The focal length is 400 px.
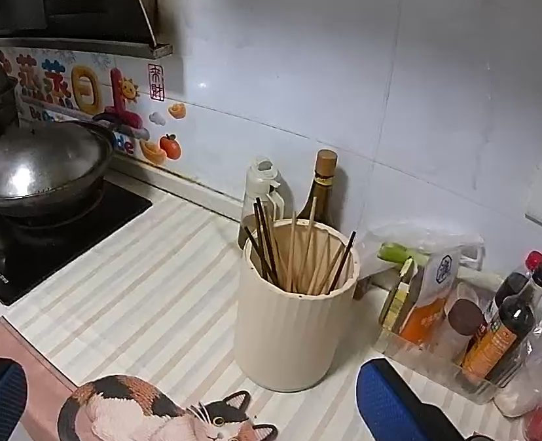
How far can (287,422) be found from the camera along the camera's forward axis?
0.509 metres

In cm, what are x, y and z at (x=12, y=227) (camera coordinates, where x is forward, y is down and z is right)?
(75.1, 0.9, -56.7)

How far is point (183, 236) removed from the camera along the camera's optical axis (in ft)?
2.625

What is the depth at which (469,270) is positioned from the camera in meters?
0.612

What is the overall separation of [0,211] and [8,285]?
143mm

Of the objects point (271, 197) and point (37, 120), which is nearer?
point (271, 197)

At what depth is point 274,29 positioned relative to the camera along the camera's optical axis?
604mm

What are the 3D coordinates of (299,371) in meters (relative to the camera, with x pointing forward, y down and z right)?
(0.517, 0.203, 0.044)

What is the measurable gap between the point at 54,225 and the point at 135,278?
0.667 feet

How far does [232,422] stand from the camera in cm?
49.9

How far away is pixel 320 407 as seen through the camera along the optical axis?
0.534m

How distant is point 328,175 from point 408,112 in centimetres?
16.5

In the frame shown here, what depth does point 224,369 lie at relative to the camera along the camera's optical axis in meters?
0.568

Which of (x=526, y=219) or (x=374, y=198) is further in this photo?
(x=374, y=198)

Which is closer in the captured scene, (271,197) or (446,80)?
(446,80)

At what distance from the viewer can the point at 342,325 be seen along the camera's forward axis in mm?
515

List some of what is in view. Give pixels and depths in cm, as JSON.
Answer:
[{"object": "holder", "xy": [294, 316], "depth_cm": 45.0}]

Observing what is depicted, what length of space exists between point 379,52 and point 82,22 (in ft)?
1.839
